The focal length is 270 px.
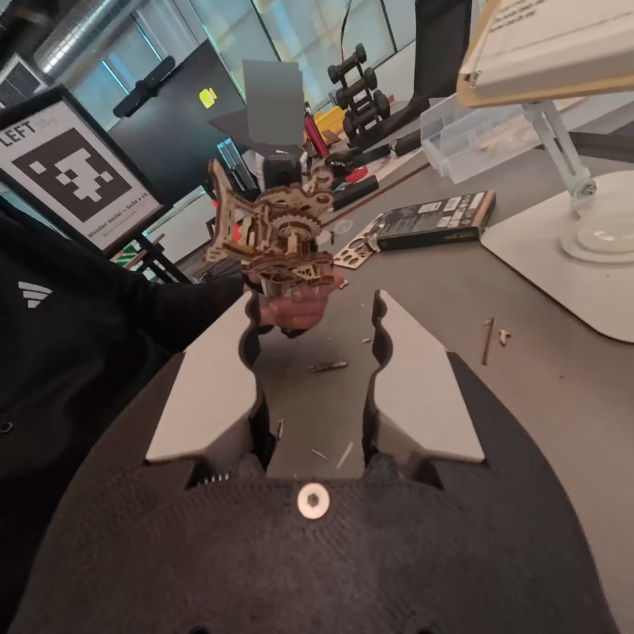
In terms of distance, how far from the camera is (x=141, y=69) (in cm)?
389.0

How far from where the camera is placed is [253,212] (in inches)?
6.57

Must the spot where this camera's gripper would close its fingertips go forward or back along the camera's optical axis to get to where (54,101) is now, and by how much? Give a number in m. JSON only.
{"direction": "forward", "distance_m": 0.436}

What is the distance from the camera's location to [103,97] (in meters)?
4.050

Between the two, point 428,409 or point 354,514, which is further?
point 428,409

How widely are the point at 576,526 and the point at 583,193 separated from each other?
15.53 inches

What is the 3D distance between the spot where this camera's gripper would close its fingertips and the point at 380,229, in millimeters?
363

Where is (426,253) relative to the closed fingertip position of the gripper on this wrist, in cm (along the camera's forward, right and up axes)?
(25.2, 16.6, 8.2)

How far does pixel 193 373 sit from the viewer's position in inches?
3.19

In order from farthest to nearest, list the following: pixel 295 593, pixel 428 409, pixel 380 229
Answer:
1. pixel 380 229
2. pixel 428 409
3. pixel 295 593

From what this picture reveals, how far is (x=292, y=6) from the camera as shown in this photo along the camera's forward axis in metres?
3.600

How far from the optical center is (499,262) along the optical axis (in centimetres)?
31.9

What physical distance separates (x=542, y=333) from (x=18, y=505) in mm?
437

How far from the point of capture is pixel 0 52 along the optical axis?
10.175 feet

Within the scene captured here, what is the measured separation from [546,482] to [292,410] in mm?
291

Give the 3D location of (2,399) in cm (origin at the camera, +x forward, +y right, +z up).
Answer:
(22.2, -26.2, -6.9)

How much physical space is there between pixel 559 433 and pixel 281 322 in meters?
0.252

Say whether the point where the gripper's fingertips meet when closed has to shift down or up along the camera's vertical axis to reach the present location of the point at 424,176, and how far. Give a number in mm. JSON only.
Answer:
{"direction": "up", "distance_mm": 308}

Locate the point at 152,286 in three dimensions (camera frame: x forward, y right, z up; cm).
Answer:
(44.1, -27.3, 5.1)

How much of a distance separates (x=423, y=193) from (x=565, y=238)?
0.317 m

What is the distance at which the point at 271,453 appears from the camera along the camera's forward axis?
29.4 cm

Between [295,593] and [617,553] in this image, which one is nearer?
[295,593]

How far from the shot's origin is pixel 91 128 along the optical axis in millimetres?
635

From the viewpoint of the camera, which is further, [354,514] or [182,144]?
[182,144]

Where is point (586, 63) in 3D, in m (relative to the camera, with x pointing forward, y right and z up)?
(0.162, 0.164, 0.154)

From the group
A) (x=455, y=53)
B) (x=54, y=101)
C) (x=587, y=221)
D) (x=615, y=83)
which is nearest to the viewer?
(x=615, y=83)

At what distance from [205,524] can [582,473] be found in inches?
9.03
